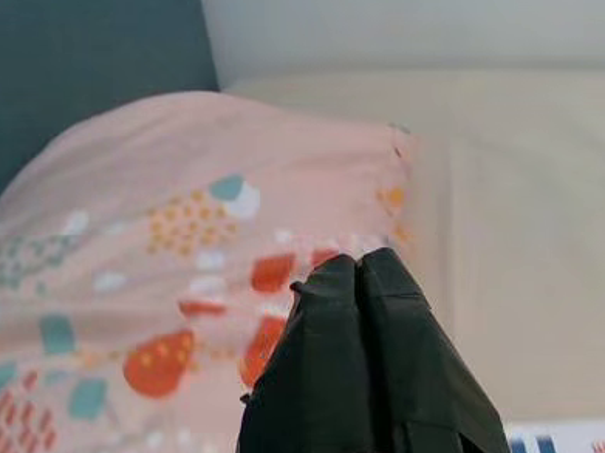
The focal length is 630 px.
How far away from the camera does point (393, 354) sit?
74 mm

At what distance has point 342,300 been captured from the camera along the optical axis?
0.083 meters

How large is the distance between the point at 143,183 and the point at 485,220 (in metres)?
0.325

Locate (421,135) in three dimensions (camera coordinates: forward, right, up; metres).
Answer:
(0.747, 0.140, 0.108)

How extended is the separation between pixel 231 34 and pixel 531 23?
0.425 metres

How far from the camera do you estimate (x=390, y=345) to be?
76 mm

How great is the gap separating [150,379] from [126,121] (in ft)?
1.011

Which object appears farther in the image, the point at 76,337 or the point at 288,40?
the point at 288,40

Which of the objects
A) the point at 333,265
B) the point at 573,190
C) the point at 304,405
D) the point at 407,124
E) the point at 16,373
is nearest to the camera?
the point at 304,405

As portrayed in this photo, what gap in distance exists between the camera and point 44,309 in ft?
1.094

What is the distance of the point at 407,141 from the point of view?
2.050 feet

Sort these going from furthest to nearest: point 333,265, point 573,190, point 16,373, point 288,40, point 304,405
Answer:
point 288,40, point 573,190, point 16,373, point 333,265, point 304,405

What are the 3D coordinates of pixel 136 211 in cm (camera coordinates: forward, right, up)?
(42.3, -11.1, 1.0)

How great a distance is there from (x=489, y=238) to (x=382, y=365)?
0.530 metres

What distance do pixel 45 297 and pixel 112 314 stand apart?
0.176 ft

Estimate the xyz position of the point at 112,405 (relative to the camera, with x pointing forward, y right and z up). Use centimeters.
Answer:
(28.4, -8.5, -8.0)

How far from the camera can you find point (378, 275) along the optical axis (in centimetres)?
9.1

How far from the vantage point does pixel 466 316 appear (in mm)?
507

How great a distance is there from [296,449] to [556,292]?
1.616 feet

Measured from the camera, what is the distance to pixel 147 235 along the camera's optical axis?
15.78 inches

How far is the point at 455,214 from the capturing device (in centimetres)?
61.6

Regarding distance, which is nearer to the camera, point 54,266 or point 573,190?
point 54,266

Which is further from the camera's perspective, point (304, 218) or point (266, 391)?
point (304, 218)
